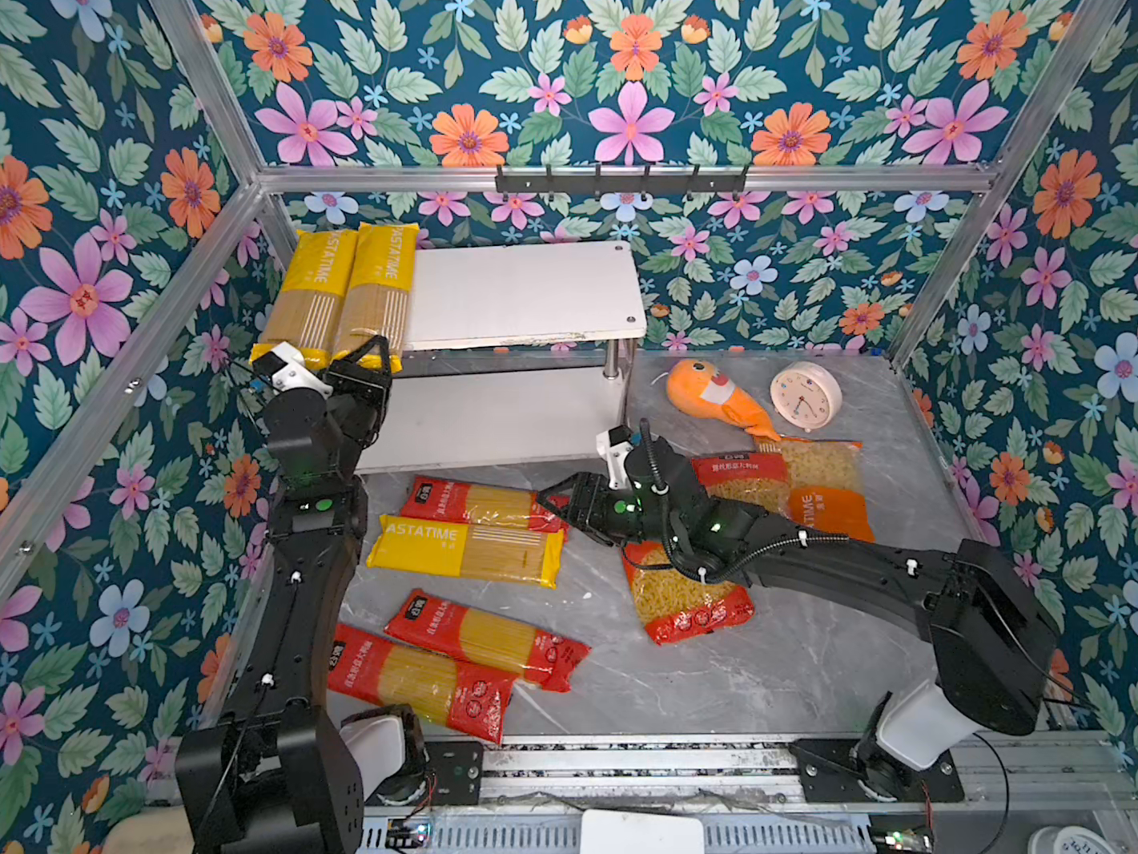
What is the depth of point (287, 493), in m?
0.598
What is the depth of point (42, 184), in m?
0.608
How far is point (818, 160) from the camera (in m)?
0.941
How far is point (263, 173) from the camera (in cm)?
94.4
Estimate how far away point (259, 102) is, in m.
0.870
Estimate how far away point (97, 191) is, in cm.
67.7
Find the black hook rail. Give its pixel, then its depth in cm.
(550, 185), 93.5 cm
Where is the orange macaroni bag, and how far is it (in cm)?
(825, 488), 98.3 cm
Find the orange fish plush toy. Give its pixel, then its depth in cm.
(693, 383), 106.6 cm
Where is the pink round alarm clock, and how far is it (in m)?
(808, 394), 1.057 m
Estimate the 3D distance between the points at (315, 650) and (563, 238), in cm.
78.8
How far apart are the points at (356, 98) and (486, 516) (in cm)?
66.8
